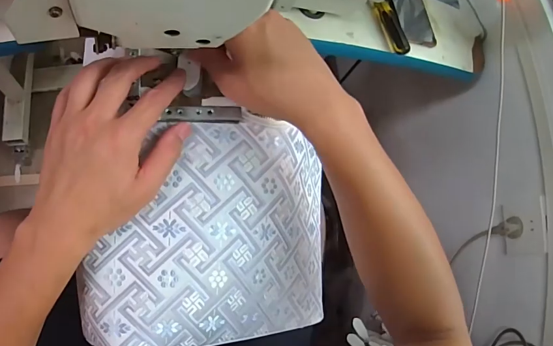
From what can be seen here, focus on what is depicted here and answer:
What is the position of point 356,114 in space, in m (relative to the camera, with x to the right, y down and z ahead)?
(0.064, -0.047, 0.314)

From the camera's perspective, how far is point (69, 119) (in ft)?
0.92

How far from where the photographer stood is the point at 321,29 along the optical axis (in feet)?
1.86

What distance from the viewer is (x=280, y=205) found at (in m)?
0.39

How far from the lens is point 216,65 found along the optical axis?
32.8cm

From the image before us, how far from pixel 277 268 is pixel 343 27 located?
38.3 cm

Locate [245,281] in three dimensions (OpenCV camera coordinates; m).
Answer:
(-0.028, 0.100, 0.364)

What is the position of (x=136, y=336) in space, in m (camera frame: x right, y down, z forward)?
(-0.113, 0.134, 0.298)

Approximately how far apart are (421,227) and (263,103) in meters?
0.16

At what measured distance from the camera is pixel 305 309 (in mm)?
439

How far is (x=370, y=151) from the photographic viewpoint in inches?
12.25

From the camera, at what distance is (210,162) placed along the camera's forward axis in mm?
350

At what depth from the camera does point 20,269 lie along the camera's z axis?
9.83 inches

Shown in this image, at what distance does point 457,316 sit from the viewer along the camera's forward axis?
33.1 centimetres
